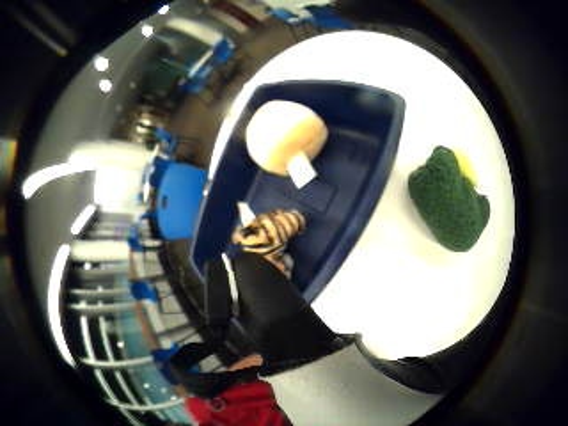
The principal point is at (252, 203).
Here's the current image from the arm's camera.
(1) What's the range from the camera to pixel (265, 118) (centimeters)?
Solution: It's about 17.0 centimeters away.
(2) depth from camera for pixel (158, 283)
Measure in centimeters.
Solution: Roughly 180.6 centimeters from the viewpoint.
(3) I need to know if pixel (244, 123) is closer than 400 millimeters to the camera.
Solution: yes
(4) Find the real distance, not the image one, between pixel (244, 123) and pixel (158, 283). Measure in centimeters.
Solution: 265.4 centimeters or so.
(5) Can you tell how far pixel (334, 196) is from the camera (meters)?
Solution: I'd say 0.202 meters.
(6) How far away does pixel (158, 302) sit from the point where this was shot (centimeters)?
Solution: Around 123.7 centimeters.
